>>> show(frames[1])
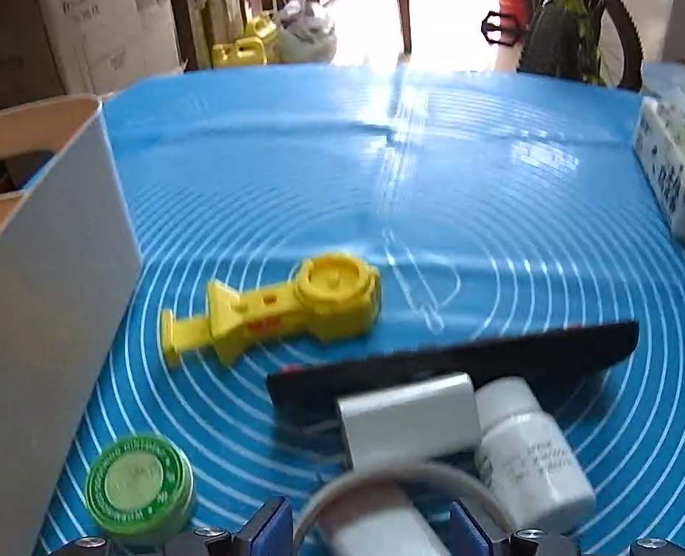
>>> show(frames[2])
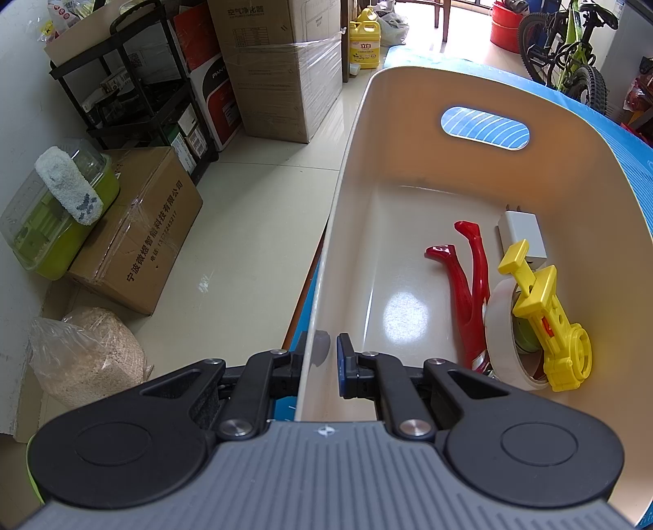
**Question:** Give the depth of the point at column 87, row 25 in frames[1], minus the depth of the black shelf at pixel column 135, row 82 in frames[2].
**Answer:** 0.328 metres

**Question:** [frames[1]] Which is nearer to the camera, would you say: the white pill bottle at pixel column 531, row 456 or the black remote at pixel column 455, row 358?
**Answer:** the white pill bottle

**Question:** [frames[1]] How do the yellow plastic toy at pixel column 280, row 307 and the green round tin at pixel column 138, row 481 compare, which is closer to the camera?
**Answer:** the green round tin

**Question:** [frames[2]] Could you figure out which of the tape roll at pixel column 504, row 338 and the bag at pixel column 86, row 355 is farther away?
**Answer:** the bag

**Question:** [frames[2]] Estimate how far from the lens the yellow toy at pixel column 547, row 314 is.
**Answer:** about 0.148 metres

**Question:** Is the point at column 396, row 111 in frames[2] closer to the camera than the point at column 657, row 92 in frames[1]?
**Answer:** yes

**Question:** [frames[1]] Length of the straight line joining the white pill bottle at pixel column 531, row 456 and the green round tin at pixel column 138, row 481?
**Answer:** about 0.156 metres

